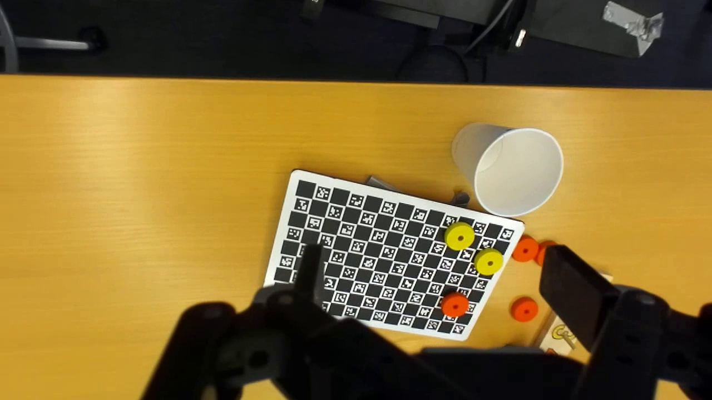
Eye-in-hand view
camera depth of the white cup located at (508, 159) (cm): 47.7
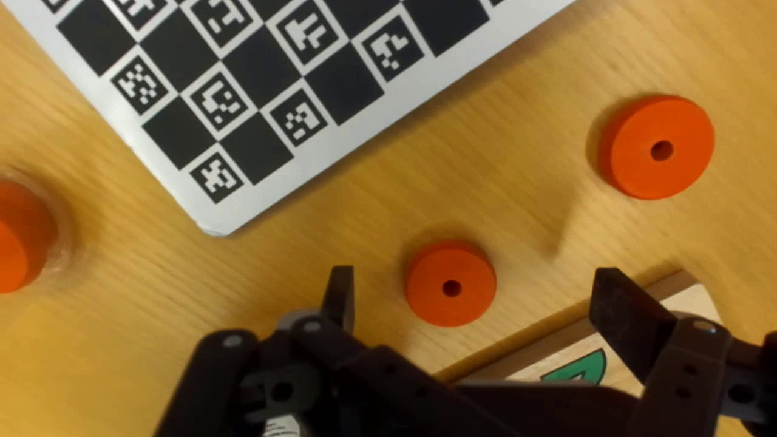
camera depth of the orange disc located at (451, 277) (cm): 17.6
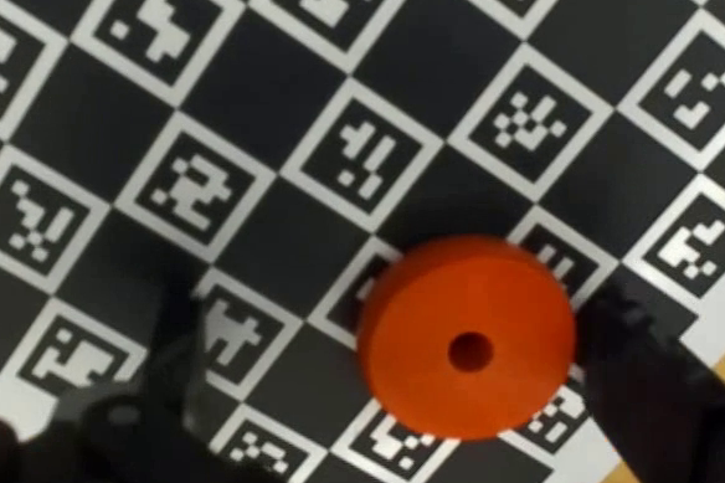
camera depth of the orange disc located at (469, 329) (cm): 15.2
